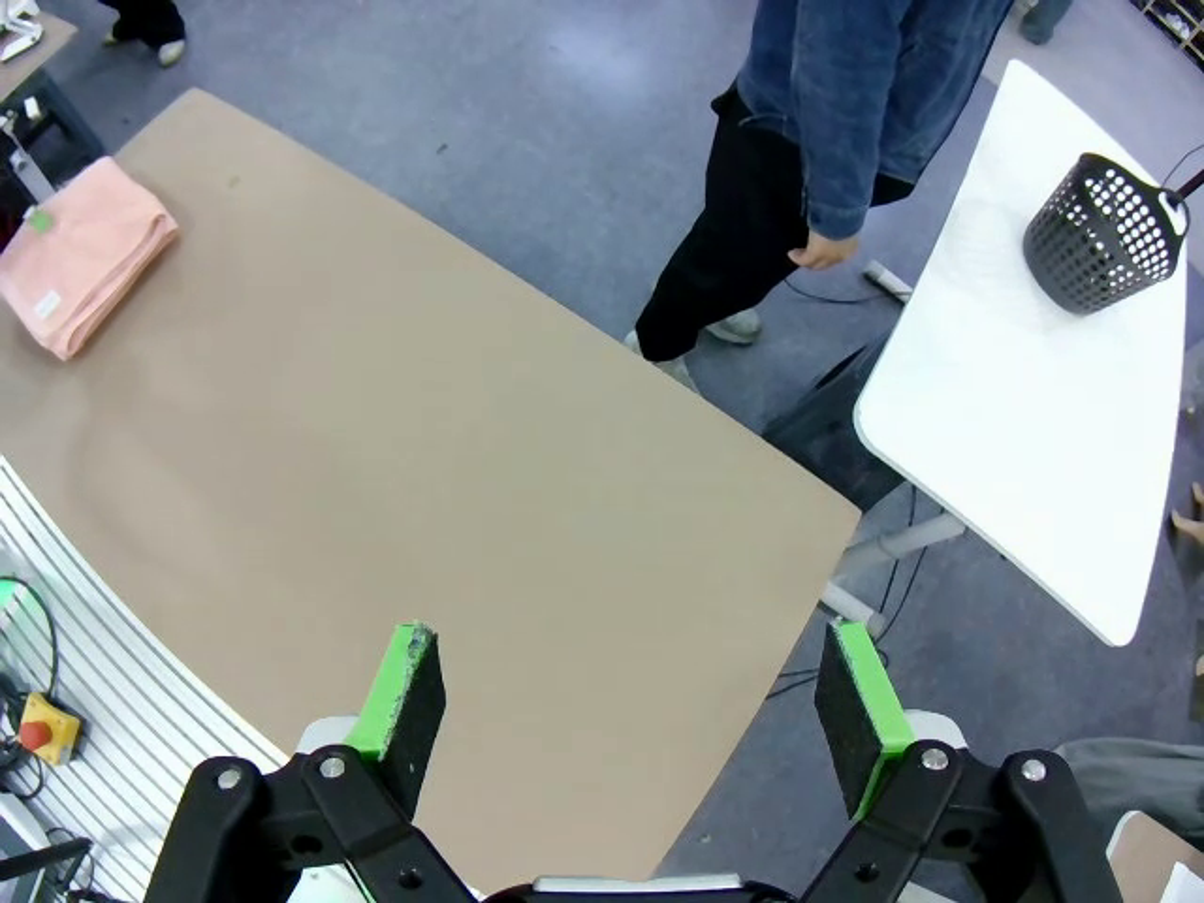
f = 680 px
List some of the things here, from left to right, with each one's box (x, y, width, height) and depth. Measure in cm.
- folded pink towel: [0, 158, 179, 201], 68.3 cm
- white table: [0, 455, 363, 448], 71.5 cm
- white table: [854, 62, 333, 583], 89.1 cm
- black plastic basket: [1023, 154, 166, 160], 79.7 cm

